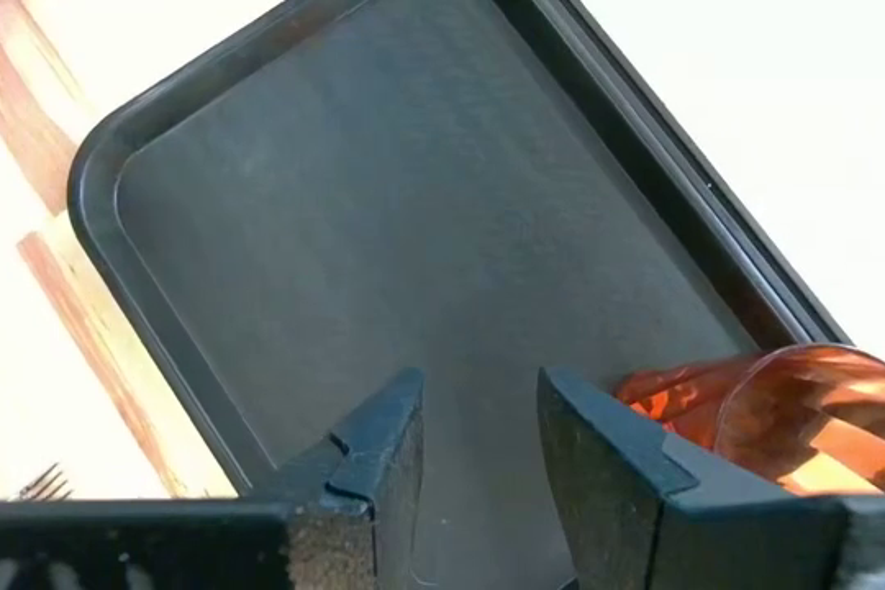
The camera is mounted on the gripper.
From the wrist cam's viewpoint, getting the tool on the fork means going down.
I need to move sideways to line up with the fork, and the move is 10.8 inches to the left.
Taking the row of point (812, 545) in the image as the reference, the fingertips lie above it.
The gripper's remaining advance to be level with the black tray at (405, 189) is 11.3 inches.
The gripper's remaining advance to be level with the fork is 7.6 inches.
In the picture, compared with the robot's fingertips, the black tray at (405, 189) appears higher.
